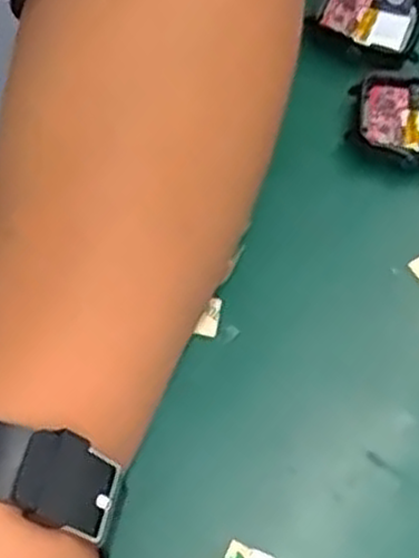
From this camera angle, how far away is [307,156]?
342 millimetres

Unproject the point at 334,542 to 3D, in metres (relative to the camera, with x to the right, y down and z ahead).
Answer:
(0.041, 0.086, 0.266)

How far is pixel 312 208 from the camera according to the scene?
0.328 meters

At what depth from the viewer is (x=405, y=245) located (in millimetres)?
323

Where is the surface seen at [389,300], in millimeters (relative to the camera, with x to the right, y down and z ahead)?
(66, 8, 314)

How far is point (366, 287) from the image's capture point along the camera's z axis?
1.036ft

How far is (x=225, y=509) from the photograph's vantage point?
10.61 inches

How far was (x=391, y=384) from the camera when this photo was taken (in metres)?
0.295

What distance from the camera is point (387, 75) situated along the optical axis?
0.354 metres

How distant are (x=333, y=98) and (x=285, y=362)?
11.7 centimetres

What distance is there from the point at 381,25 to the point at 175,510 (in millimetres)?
221

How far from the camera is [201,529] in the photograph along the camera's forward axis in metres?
0.267

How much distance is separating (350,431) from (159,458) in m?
0.066

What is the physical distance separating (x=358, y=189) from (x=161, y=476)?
13.8cm

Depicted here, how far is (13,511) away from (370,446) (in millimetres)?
136

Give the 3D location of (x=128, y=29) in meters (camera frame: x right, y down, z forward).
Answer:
(-0.025, -0.075, 0.269)

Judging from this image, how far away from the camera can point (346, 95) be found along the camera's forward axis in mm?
353
